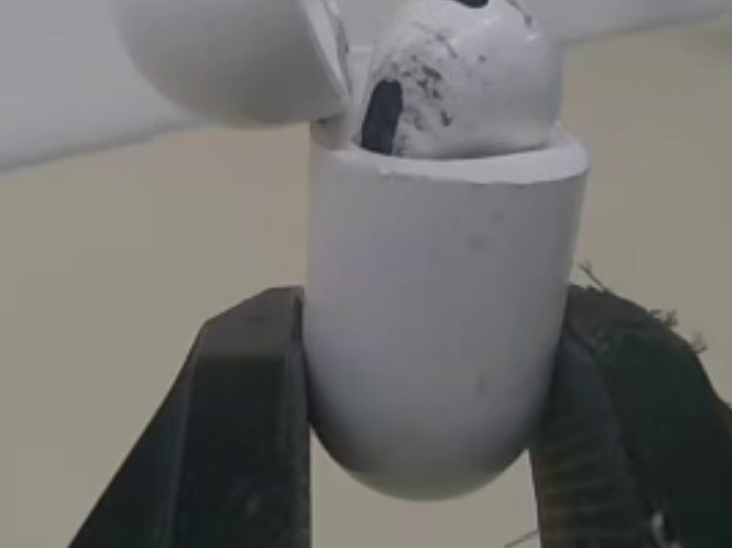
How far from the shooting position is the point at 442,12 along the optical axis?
7.8cm

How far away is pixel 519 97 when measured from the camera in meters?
0.08

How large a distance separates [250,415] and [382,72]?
26mm

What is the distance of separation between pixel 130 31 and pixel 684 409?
0.05 m

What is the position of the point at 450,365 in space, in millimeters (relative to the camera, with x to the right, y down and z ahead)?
(6, 7, 79)

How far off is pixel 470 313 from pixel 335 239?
0.01 m

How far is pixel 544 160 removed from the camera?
0.08 meters

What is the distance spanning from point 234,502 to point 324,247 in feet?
0.07

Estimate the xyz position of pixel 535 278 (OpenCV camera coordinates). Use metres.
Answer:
(0.012, 0.000, 0.079)

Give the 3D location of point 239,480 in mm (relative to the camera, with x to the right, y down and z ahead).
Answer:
(-8, 13, 67)

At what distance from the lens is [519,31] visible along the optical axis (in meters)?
0.08

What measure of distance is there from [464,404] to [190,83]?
31 millimetres

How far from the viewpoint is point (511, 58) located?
7.7 centimetres

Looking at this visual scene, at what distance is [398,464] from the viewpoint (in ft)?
0.27

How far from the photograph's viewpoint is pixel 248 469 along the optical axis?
6.8cm

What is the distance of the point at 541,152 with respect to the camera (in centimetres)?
7.9

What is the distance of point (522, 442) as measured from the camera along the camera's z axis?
0.08 m
